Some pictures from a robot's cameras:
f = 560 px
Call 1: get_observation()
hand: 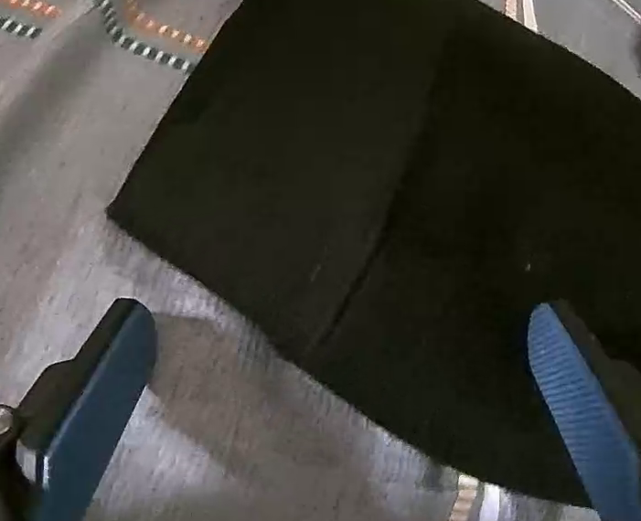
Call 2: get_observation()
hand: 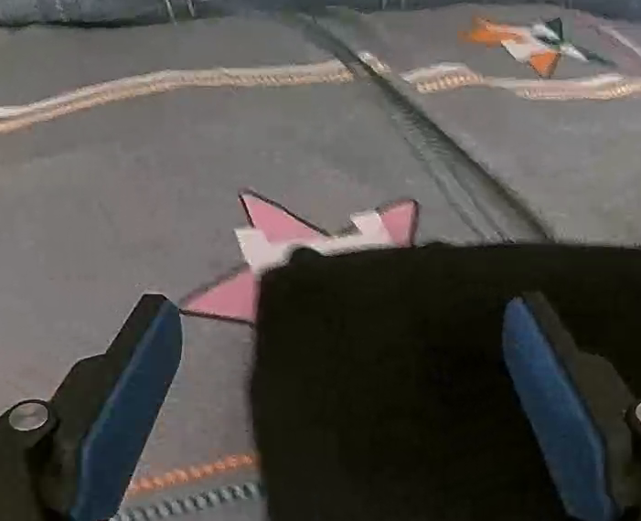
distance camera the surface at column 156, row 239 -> about 21.7 centimeters
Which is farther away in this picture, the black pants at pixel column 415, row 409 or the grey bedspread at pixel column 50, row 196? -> the grey bedspread
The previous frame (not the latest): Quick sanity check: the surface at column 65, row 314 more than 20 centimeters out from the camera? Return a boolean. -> false
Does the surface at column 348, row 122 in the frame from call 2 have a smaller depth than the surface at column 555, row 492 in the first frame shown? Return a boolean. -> false
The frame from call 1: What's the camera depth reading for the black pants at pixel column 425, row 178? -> about 13.7 centimeters
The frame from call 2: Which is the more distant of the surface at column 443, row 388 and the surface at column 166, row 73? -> the surface at column 166, row 73
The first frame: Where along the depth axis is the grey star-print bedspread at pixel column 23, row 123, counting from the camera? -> about 11.7 centimeters
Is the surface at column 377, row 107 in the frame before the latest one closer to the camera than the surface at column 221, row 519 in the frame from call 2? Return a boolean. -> true
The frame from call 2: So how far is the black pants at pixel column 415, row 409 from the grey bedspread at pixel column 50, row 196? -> about 17.7 centimeters
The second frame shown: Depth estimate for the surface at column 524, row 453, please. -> about 13.2 centimeters
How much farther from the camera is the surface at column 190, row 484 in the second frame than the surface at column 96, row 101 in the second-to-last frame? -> 3.2 centimeters
